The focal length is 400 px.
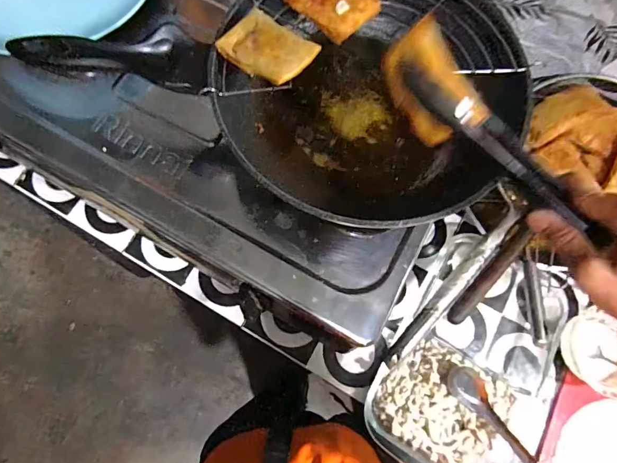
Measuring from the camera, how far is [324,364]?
0.538 metres

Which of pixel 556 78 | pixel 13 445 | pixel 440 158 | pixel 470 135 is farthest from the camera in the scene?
pixel 13 445

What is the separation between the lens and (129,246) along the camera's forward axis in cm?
54.6

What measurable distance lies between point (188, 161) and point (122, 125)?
9.6 centimetres

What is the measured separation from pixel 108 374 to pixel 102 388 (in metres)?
0.041

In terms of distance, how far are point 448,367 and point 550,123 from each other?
0.335 meters

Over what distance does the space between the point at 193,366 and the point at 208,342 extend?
0.272 ft

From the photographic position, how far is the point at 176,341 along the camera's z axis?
123.6cm

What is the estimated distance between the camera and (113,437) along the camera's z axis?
1.166 m

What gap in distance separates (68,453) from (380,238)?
1206mm

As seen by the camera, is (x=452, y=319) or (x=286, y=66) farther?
(x=452, y=319)

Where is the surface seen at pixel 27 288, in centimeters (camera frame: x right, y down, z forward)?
(-88.3, 17.9, 119.7)

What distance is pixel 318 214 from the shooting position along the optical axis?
0.346m

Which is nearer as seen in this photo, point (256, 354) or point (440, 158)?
point (440, 158)

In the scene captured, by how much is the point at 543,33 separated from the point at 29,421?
59.34 inches

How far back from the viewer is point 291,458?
40.6 cm

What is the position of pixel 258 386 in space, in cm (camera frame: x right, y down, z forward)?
(-15.0, 45.6, 119.4)

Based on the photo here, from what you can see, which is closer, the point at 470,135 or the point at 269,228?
the point at 470,135

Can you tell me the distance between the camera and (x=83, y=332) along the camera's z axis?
1.200 m

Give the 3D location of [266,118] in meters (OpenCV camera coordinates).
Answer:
(-0.048, -0.127, 0.438)

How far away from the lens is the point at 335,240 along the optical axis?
18.12 inches

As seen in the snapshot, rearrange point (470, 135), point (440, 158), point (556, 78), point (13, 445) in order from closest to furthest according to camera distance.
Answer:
point (470, 135)
point (440, 158)
point (556, 78)
point (13, 445)

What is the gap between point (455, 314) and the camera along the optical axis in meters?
0.488
